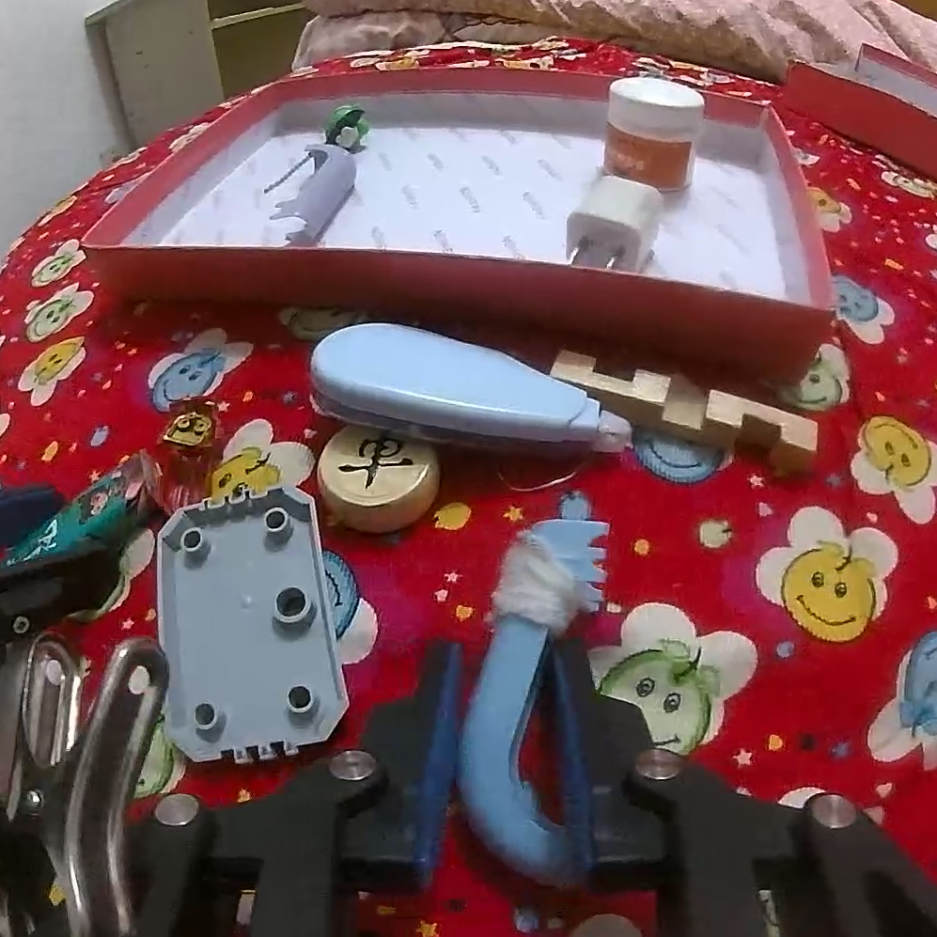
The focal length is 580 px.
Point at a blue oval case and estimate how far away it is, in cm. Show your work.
Pixel: (453, 389)
Opposite edges: (310, 359), (627, 433)
Apparent size = sqrt((627 - 310)^2 + (433 - 359)^2) = 326 px
Physical size: about 8.4 cm
Distance = focal length * physical size / apparent size = 580 * 8.4 / 326 = 14.9 cm
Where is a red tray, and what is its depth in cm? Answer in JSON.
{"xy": [453, 272], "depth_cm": 15.5}
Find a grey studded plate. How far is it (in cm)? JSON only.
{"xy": [251, 629], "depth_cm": 12.6}
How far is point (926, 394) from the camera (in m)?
0.160
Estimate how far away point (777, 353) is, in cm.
15.4
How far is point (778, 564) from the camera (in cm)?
13.4
